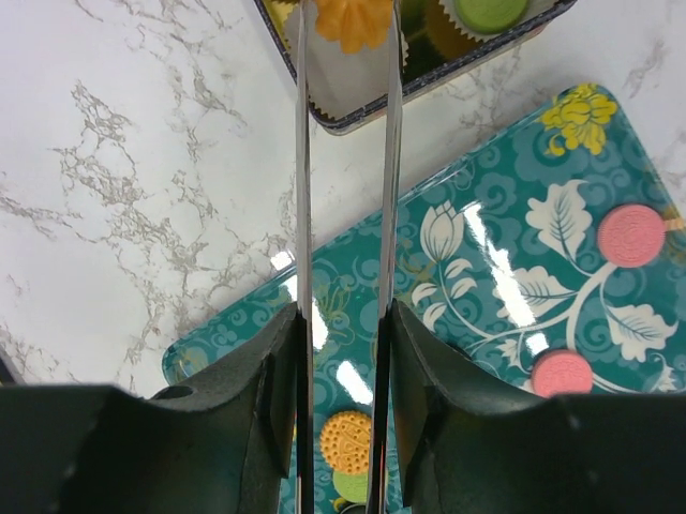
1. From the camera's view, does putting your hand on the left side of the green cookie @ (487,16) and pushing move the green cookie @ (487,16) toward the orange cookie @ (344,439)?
no
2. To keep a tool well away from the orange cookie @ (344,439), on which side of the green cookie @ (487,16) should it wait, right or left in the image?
right
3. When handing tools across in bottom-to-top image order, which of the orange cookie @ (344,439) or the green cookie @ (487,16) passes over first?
the orange cookie
